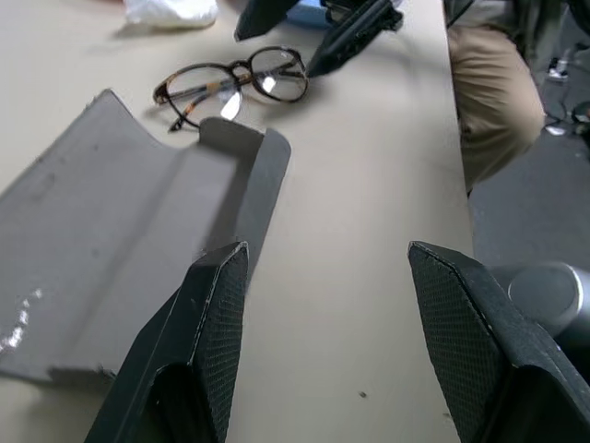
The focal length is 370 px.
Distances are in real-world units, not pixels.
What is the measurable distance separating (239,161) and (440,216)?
0.435ft

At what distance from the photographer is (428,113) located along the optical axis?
304 mm

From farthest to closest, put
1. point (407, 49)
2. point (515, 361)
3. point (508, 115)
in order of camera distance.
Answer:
point (508, 115)
point (407, 49)
point (515, 361)

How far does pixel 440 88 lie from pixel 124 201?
11.26 inches

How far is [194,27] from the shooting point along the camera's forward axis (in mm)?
347

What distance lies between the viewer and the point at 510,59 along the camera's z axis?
2.927ft

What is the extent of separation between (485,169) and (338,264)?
0.942 meters

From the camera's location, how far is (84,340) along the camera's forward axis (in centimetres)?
15.8

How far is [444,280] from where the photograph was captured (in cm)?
8.0

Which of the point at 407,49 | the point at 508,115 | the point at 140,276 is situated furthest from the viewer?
the point at 508,115

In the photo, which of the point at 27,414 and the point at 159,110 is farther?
the point at 159,110

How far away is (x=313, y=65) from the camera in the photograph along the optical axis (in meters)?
0.254

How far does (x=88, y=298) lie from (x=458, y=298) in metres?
0.164

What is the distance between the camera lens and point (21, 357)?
15.1 centimetres

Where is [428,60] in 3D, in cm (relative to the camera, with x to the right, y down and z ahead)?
(13.5, -16.5, 36.5)

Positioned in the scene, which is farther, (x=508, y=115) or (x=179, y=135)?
(x=508, y=115)

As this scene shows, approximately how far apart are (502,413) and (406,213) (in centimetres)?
17.5

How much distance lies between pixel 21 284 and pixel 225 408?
15.3 centimetres

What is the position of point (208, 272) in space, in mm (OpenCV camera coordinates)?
(-18, 10, 76)

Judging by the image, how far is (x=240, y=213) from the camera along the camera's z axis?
0.170 m

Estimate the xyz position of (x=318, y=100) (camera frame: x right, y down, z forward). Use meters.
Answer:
(0.019, -0.100, 0.295)

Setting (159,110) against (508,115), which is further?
(508,115)

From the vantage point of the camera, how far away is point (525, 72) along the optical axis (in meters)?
0.884
